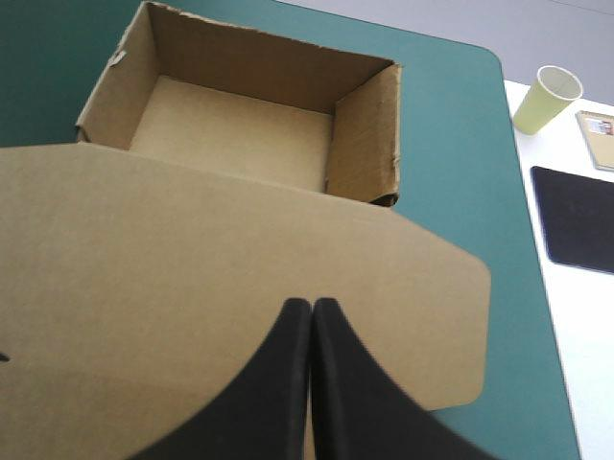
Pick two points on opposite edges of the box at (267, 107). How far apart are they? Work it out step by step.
Physical size ~ 28.1 cm
Opposite edges: (105, 68), (398, 140)
Apparent size = sqrt((398 - 105)**2 + (140 - 68)**2) = 302 px
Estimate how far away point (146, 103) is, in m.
0.551
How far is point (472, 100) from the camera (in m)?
0.680
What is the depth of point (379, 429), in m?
0.066
